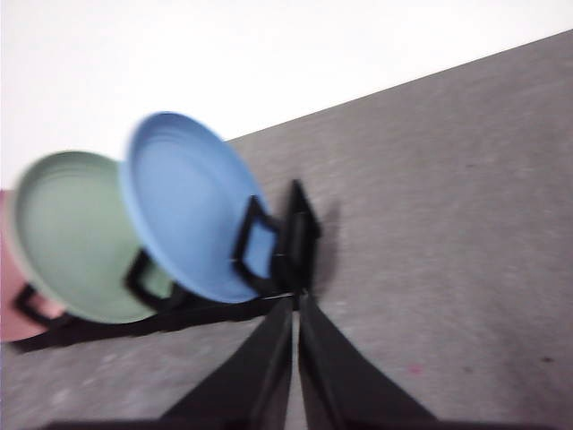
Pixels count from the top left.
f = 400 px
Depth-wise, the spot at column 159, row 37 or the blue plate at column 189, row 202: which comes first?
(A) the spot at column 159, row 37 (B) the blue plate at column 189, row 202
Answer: B
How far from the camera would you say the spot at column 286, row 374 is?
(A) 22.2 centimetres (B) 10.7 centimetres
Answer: B
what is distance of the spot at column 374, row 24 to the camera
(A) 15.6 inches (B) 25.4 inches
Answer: B
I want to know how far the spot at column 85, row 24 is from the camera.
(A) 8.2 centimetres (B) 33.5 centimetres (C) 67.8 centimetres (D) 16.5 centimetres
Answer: C
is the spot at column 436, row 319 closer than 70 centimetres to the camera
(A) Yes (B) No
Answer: A
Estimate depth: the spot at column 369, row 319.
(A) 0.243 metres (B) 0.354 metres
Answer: B
